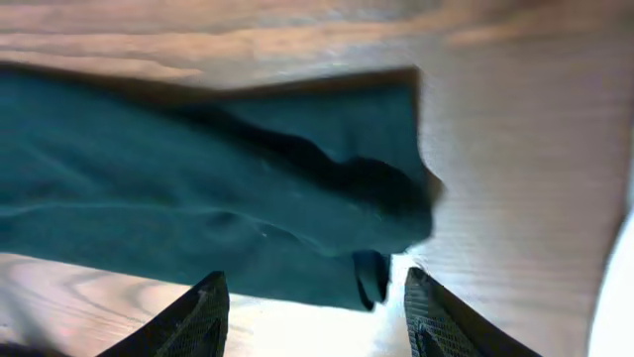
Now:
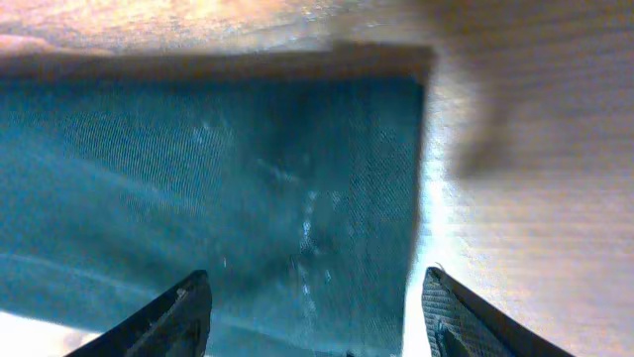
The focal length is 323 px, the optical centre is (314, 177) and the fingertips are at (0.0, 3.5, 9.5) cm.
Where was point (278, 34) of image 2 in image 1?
[312, 64]
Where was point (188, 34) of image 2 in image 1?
[255, 62]
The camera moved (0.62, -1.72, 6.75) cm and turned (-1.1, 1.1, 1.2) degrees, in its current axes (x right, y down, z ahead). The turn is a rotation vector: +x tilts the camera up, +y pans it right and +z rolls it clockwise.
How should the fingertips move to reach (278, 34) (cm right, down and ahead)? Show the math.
Match in image 1: (312, 64)
Lens distortion: small
With the camera's turn undone = (312, 64) rotated by (1.1, -1.1, -1.2) degrees = (303, 57)
Disparity in x = 303 − 278 = 25 px
Pixels from centre = 303 − 314 = -11 px
Depth = (focal length × move right − pixels from centre × move ahead) / disparity = (323 × 0.62 − (-11) × 6.75) / 25 = (200.26 − (-74.25)) / 25 = 274.51 / 25 = 11.0 cm
Right of the camera = (x − centre x) × depth / focal length = (278 − 314) × 11.0 / 323 = -1.2 cm
Down from the camera = (y − centre y) × depth / focal length = (34 − 177) × 11.0 / 323 = -4.9 cm
From the fingertips = (right, down, depth) − fingertips = (-1.2, -4.9, 11.0) − (0.0, 3.5, 9.5) = (-1.2, -8.4, 1.5) cm
Between the fingers? no
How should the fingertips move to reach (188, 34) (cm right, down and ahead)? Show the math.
Match in image 1: (255, 62)
Lens distortion: small
With the camera's turn undone = (255, 62) rotated by (1.1, -1.1, -1.2) degrees = (246, 56)
Disparity in x = 246 − 188 = 58 px
Pixels from centre = 246 − 314 = -68 px
Depth = (focal length × move right − pixels from centre × move ahead) / disparity = (323 × 0.62 − (-68) × 6.75) / 58 = (200.26 − (-459)) / 58 = 659.26 / 58 = 11.4 cm
Right of the camera = (x − centre x) × depth / focal length = (188 − 314) × 11.4 / 323 = -4.4 cm
Down from the camera = (y − centre y) × depth / focal length = (34 − 177) × 11.4 / 323 = -5.0 cm
From the fingertips = (right, down, depth) − fingertips = (-4.4, -5.0, 11.4) − (0.0, 3.5, 9.5) = (-4.4, -8.5, 1.9) cm
Between the fingers? no
